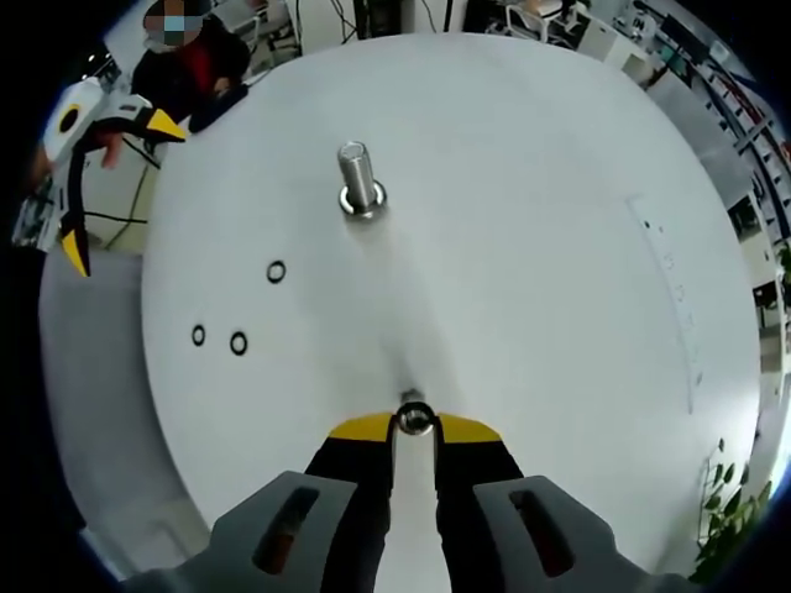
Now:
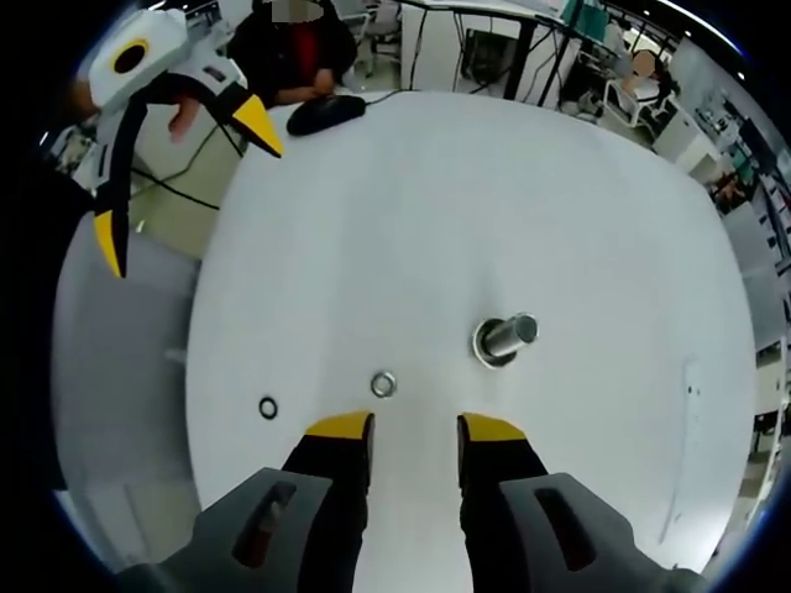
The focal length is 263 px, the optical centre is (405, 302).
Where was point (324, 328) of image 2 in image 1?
[229, 248]
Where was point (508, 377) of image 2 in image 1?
[394, 229]
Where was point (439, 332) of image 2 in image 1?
[318, 213]
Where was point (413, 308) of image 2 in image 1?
[293, 203]
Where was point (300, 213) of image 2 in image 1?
[205, 180]
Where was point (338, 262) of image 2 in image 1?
[234, 198]
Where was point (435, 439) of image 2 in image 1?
[335, 306]
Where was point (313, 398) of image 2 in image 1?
[228, 308]
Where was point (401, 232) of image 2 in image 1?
[279, 157]
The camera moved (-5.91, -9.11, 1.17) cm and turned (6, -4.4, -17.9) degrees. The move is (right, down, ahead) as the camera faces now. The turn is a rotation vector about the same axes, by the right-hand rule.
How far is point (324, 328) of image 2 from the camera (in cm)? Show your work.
Match in image 1: (229, 248)
Lens distortion: too large to triangulate
Depth by eye ≈ 19.8 cm
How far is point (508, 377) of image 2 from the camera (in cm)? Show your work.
Match in image 1: (394, 229)
Lens distortion: too large to triangulate
Depth by eye ≈ 18.7 cm
